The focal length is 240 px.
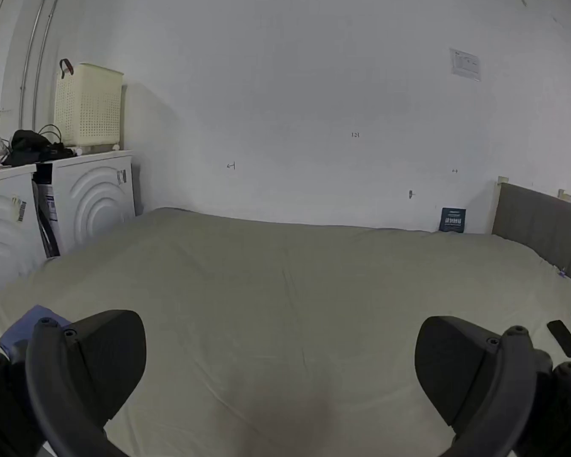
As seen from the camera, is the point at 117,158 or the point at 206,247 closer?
the point at 206,247

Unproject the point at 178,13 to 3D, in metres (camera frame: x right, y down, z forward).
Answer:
(-0.649, -1.258, 0.947)

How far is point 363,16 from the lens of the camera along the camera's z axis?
0.90m

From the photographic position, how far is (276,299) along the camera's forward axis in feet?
1.96

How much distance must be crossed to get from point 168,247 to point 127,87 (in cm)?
114.0

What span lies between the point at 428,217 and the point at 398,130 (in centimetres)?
51.7

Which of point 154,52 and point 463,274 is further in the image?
point 154,52

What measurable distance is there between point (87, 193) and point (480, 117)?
210.5cm

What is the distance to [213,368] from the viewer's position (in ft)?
1.25

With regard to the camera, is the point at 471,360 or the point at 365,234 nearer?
the point at 471,360

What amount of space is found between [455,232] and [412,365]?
1041mm

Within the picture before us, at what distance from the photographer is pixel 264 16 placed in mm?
942

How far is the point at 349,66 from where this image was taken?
39.62 inches

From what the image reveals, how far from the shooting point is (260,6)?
921 mm

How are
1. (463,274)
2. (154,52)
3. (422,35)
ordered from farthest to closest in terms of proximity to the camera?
1. (154,52)
2. (422,35)
3. (463,274)

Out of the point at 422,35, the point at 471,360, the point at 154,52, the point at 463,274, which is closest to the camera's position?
the point at 471,360

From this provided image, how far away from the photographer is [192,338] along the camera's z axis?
44.0cm

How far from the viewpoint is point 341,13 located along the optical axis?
35.57 inches

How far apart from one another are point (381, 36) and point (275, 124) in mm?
761

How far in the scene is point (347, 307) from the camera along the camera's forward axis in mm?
578

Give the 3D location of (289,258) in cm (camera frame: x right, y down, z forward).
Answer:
(1.4, 10.2, 83.1)

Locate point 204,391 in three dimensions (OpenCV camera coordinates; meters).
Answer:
(-0.132, 0.274, 0.333)

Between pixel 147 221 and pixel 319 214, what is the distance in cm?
87.5
